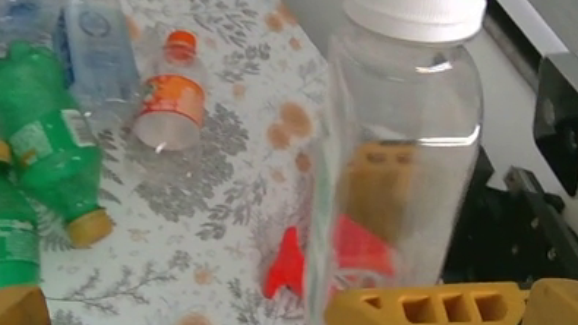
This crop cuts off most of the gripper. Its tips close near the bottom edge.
<question>How far forward of the tool tip is the small orange-labelled bottle at column 169, row 101, along the tool axis?</question>
<answer>370 mm</answer>
<question>Lateral offset direction of the small orange-labelled bottle at column 169, row 101 relative to the TCP: left or right?</question>
<answer>left</answer>
